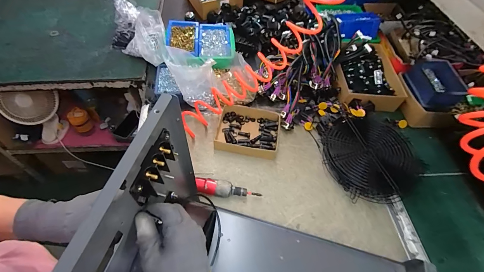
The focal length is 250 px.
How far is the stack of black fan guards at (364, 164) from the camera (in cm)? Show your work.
Edge pixels: (323, 160), (420, 160)
Real span: about 25.2 cm
Span in pixels = 420 - 323 = 97 px
Depth = focal length * real span / span in pixels = 250 * 25.2 / 97 = 64.9 cm
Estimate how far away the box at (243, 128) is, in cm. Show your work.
Edge pixels: (218, 125), (278, 137)
Real span: about 17.9 cm
Span in pixels = sqrt((278 - 218)^2 + (137 - 125)^2) = 61 px
Depth = focal length * real span / span in pixels = 250 * 17.9 / 61 = 73.4 cm
